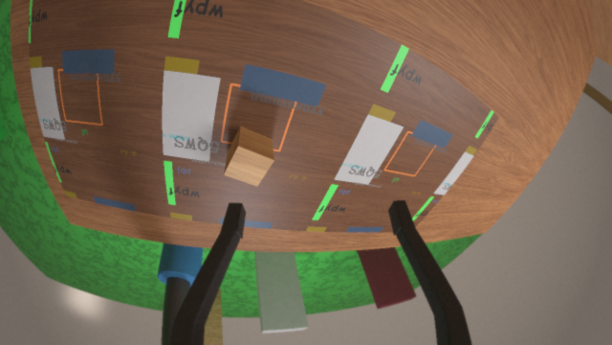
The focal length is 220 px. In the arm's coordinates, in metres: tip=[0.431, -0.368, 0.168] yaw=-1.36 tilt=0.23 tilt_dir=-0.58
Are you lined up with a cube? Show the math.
Cube: at (249, 157)
Going straight down, the gripper lands at: (294, 124)
Error right in the image ~ -0.044 m
Error up in the image ~ -0.008 m
Image right, in the arm's axes = (cos(yaw), sin(yaw)) = (cos(-1.36), sin(-1.36)) = (0.209, -0.978)
Image up, in the arm's axes = (-sin(yaw), cos(yaw)) = (0.978, 0.209)
Move = error right * image right + error up * image up = -0.044 * (0.209, -0.978) + (-0.008) * (0.978, 0.209) = (-0.017, 0.041) m
Target = tip + move = (0.431, -0.368) + (-0.017, 0.041) = (0.414, -0.327) m
Length of the move = sqrt((-0.017)**2 + 0.041**2) = 0.044 m
Lined up (within 0.02 m)? 0.044 >= 0.02, so no
